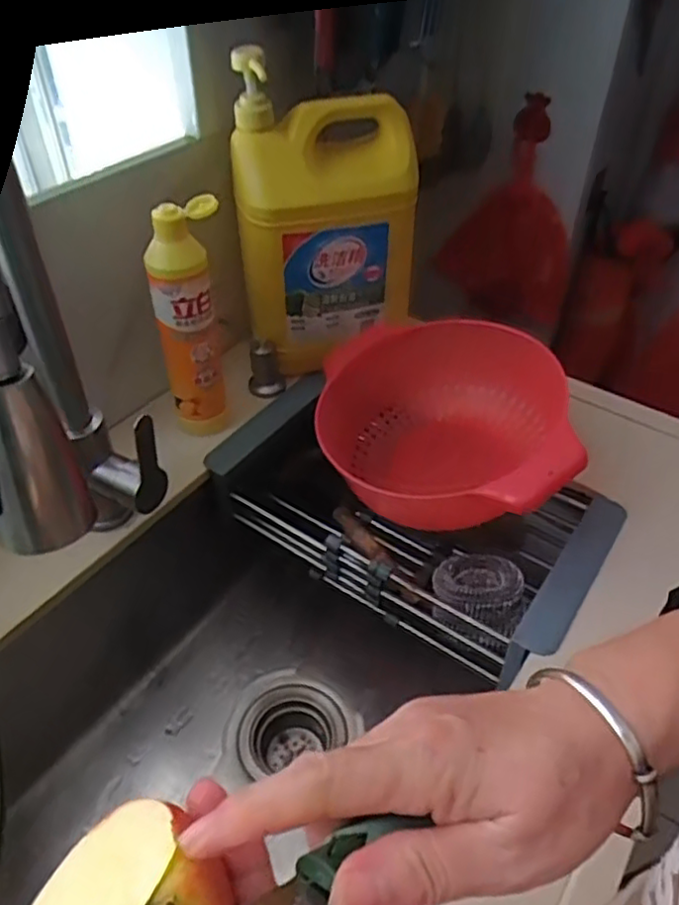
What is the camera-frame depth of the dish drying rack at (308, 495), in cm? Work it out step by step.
Edge pixels: (226, 437), (574, 620)
Actual size across the view ≈ 41.0 cm
Size in the image = √((574 - 226)² + (620 - 437)²) = 393 px
Focal length ≈ 670 px
Distance = focal length × actual size / size in the image = 670 × 41.0 / 393 = 69.9 cm
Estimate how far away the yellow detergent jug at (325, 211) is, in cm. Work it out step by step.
Edge pixels: (259, 46), (285, 375)
Actual size across the view ≈ 34.7 cm
Size in the image = √((285 - 259)² + (375 - 46)²) = 330 px
Distance = focal length × actual size / size in the image = 670 × 34.7 / 330 = 70.5 cm
